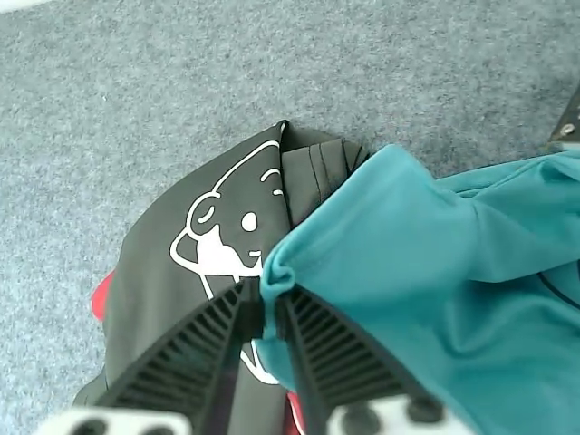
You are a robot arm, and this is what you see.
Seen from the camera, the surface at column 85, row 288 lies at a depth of 321 mm.
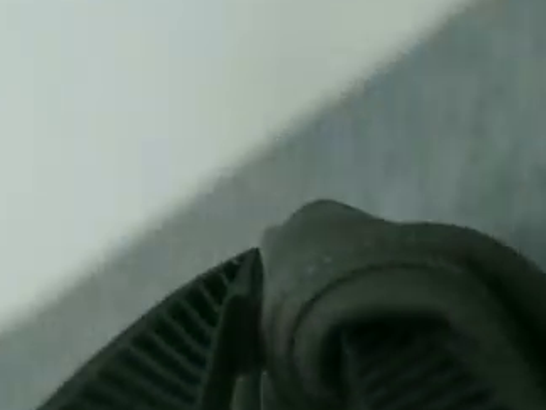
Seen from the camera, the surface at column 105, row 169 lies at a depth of 499 mm.
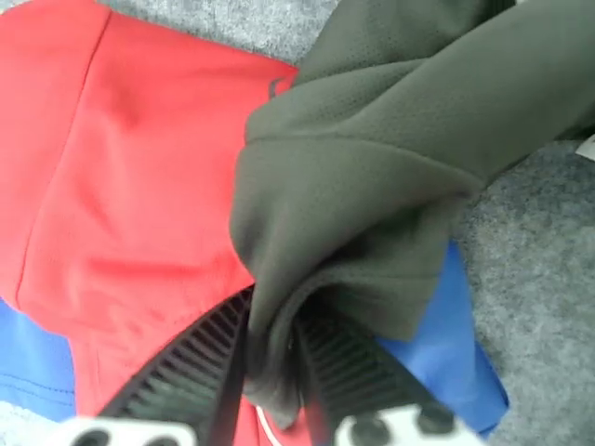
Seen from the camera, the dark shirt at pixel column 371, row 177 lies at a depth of 96 mm.
